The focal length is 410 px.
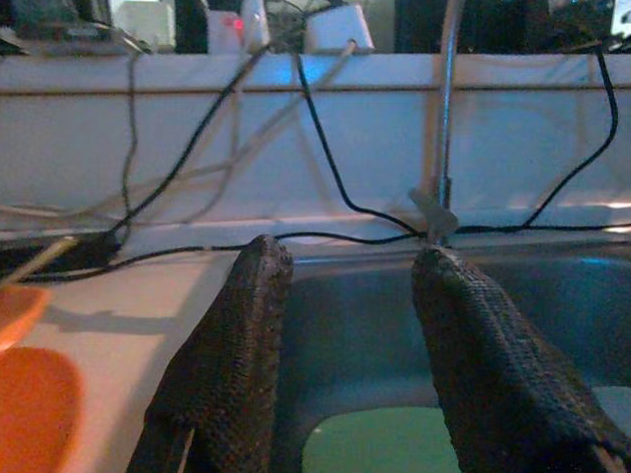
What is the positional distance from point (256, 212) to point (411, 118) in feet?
0.77

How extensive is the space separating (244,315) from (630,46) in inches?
27.17

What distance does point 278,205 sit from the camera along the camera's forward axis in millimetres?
533

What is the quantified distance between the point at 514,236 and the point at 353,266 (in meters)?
0.25

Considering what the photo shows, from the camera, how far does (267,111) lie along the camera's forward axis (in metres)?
0.49

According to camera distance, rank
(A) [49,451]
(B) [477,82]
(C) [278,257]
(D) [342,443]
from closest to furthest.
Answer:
(C) [278,257] → (A) [49,451] → (D) [342,443] → (B) [477,82]

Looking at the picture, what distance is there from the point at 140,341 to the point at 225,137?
27.2 centimetres

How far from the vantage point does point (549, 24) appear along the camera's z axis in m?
0.53

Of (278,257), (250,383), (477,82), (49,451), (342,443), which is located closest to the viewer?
(250,383)

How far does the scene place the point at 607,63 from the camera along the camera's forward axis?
50.5 centimetres

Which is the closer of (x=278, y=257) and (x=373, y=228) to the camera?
(x=278, y=257)

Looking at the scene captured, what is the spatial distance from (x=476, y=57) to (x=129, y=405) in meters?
0.50

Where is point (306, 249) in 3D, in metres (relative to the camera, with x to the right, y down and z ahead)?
(-0.013, 0.018, 0.517)

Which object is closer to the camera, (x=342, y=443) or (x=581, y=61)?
(x=342, y=443)

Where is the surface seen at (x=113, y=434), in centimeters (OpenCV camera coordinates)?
(-10.7, 10.5, 21.1)

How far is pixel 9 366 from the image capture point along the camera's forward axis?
0.741 ft

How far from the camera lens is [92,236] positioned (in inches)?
18.89

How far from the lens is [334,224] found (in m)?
0.54

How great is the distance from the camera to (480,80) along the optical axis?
0.49m

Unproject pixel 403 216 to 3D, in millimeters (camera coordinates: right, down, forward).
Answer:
(119, -27, 544)

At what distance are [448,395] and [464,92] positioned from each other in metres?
0.51

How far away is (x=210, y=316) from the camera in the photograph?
0.07 metres

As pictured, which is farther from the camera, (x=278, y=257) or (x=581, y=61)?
(x=581, y=61)
